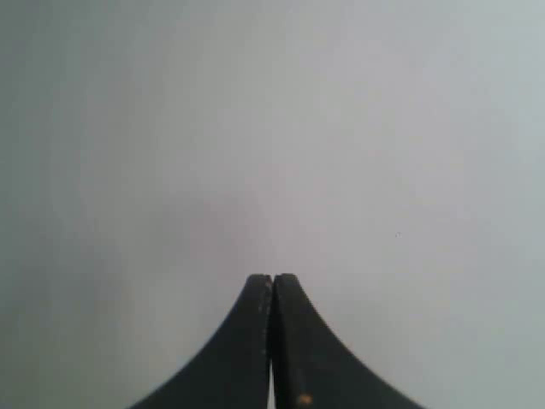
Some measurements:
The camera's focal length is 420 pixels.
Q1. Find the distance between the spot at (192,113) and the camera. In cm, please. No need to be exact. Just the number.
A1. 38

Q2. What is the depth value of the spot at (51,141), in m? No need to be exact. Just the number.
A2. 0.39

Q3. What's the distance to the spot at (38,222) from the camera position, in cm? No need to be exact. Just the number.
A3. 39

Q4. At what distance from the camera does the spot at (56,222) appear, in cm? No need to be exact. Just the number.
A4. 39

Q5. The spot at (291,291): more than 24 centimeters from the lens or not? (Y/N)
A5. N

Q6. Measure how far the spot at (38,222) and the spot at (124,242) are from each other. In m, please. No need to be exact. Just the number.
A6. 0.08

